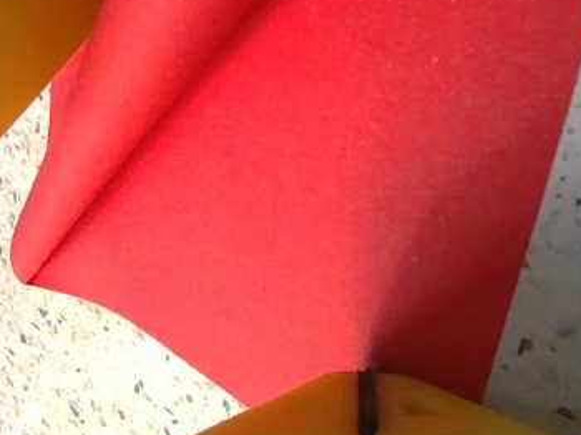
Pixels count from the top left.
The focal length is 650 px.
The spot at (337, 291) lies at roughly 9.2 cm from the camera.
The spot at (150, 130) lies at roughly 10.4 cm from the camera.
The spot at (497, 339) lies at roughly 7.8 cm from the camera.
